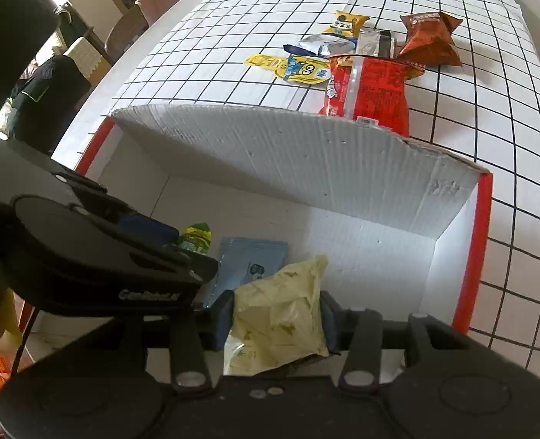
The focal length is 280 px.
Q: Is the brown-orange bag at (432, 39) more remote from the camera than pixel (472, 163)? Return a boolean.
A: True
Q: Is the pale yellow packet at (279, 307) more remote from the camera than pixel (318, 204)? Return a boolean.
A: False
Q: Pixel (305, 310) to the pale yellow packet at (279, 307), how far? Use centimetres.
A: 1.2 cm.
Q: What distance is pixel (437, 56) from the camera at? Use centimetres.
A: 24.6 cm.
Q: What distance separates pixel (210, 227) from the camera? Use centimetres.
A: 25.9 cm.
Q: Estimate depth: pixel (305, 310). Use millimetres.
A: 119 mm.
